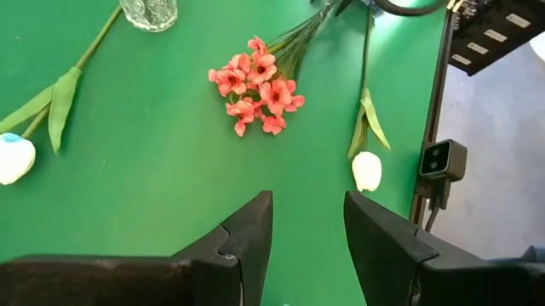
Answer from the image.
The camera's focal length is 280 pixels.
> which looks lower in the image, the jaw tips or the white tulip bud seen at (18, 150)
The jaw tips are lower in the image.
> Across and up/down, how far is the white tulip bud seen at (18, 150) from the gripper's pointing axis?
In gripper coordinates, pointing the fingers straight at the white tulip bud seen at (18, 150) calls for a shift of 253 mm to the left and 27 mm down.
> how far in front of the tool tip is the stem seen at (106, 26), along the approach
Roughly 270 mm ahead of the tips.
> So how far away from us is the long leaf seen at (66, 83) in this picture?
About 299 mm.
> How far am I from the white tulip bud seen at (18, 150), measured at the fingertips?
approx 294 mm
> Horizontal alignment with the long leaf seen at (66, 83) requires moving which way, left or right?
Confirmed: left.
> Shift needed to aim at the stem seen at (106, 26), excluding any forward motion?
Translate 217 mm to the left and 90 mm up.
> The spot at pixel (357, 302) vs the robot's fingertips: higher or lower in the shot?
In the shot, the spot at pixel (357, 302) appears lower than the robot's fingertips.
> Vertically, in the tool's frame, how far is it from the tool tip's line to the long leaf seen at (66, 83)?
Moving 28 mm up aligns it.
